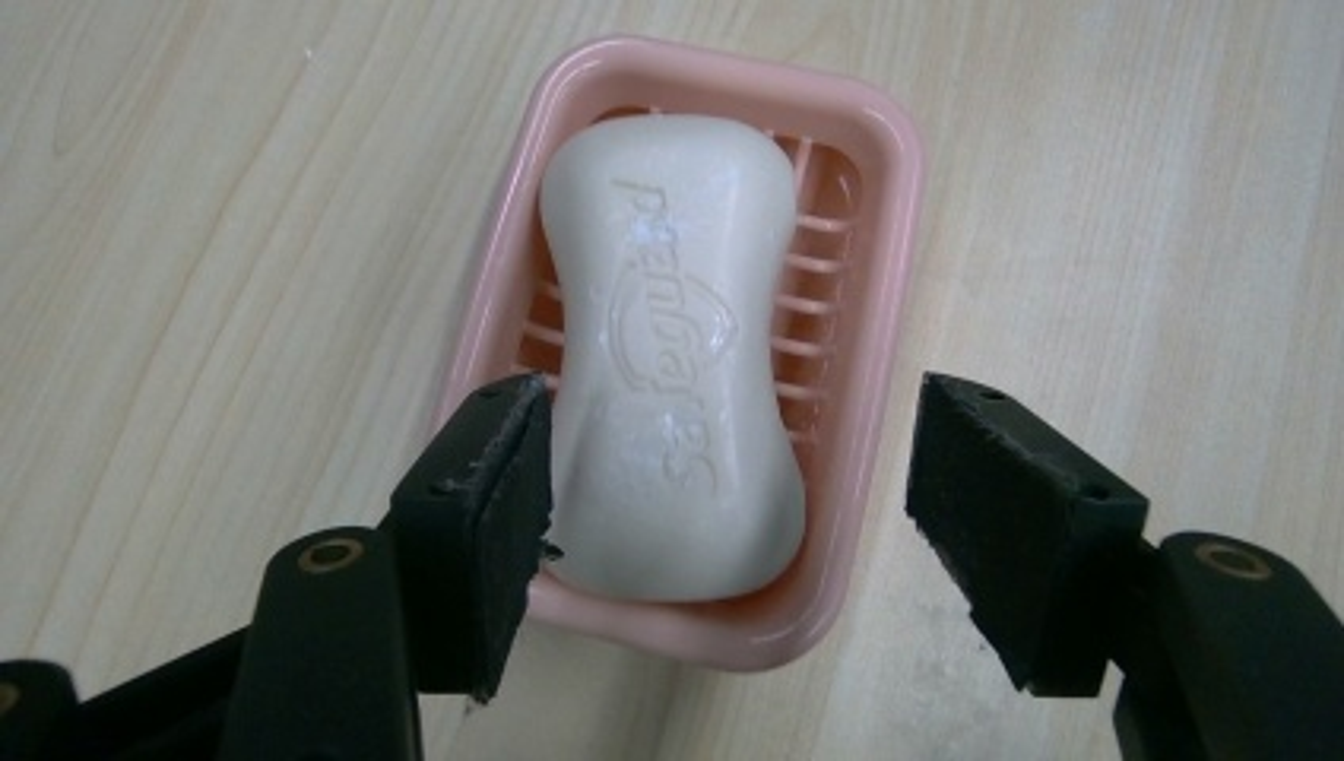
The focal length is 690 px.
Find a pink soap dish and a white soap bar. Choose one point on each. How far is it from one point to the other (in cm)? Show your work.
Pink soap dish: pixel (879, 239), depth ≈ 13.9 cm
White soap bar: pixel (676, 359), depth ≈ 11.9 cm
Difference across the image ≈ 4.8 cm
Depth difference = 13.9 - 11.9 = 2.0 cm
Straight-line distance = √(difference across the image² + depth difference²) = √(4.8² + 2.0²) = 5.2 cm
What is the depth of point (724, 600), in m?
0.13
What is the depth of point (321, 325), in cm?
17.1
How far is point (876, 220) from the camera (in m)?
0.14
